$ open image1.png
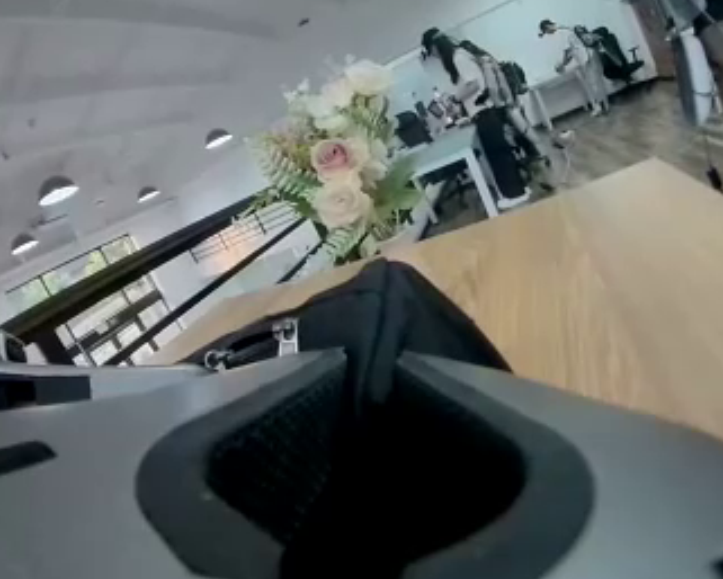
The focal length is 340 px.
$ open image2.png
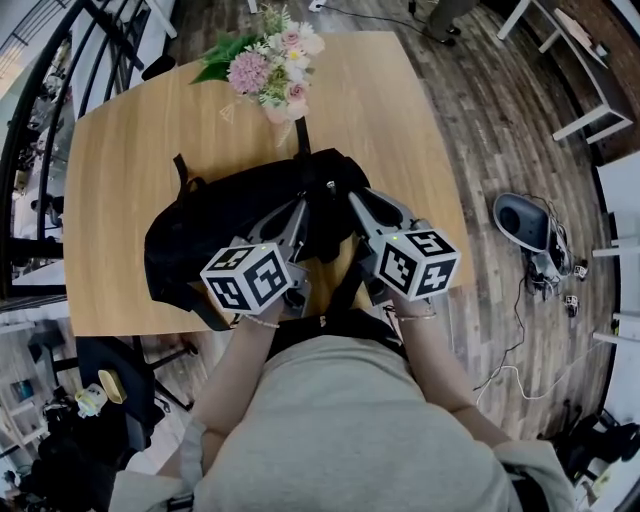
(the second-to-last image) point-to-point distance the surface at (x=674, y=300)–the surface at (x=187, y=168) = 21.7 feet.
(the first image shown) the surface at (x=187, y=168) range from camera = 18.0 feet.
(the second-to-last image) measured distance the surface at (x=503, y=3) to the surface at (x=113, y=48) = 18.2 feet.
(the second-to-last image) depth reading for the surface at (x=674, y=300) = 0.8 feet.
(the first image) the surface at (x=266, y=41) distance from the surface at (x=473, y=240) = 19.8 feet.
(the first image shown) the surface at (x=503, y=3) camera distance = 12.0 feet.
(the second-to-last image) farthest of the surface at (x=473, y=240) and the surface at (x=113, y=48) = The surface at (x=113, y=48).
